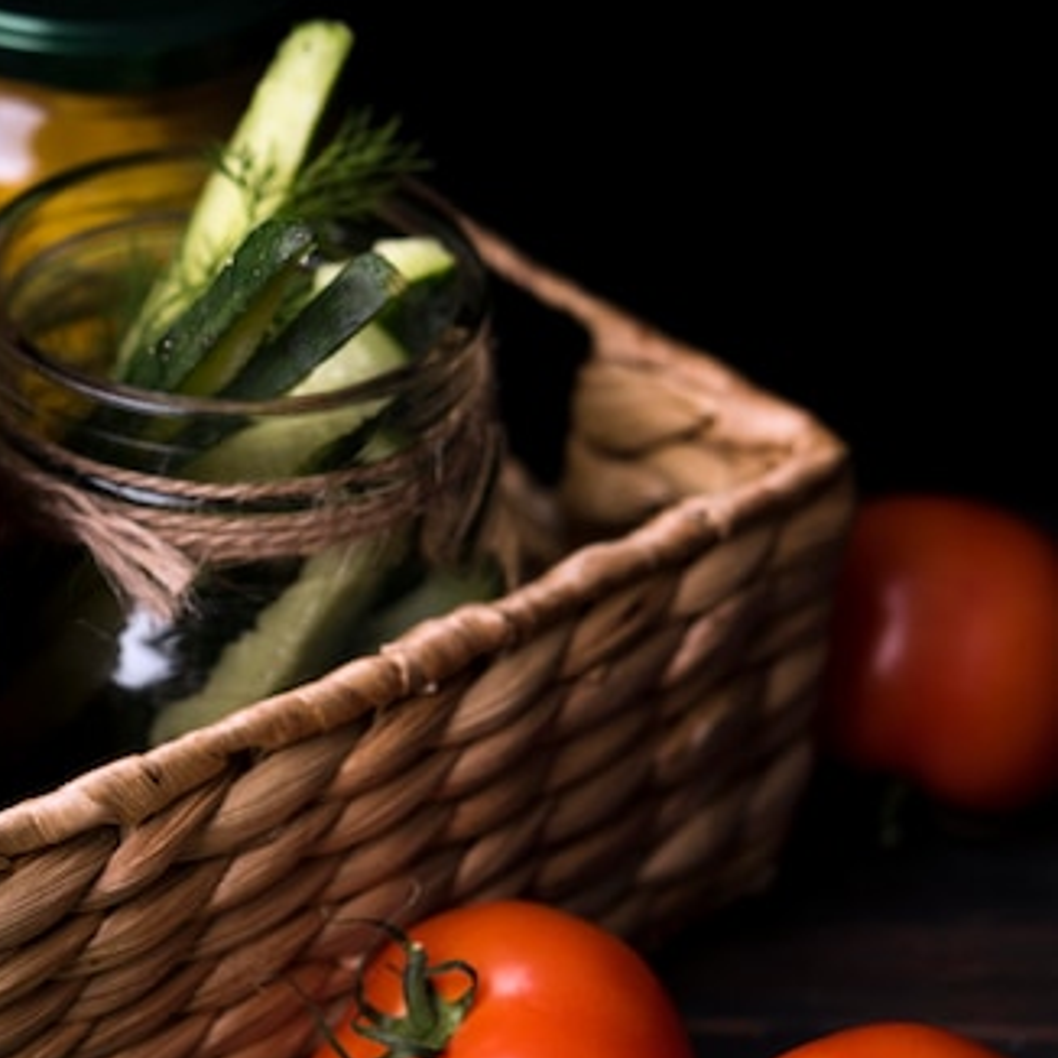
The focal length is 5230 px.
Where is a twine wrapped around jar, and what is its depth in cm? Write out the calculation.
Position in the image: (238, 517)
Edge pixels: (11, 504), (491, 472)
Span in pixels = √((491 - 11)² + (504 - 472)²) = 481 px
Real span ≈ 7.4 cm
Distance = focal length · real span / span in pixels = 5230 · 7.4 / 481 = 80.5 cm
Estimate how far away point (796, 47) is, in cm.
102.5
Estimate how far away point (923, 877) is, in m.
0.926
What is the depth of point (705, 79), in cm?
103.3
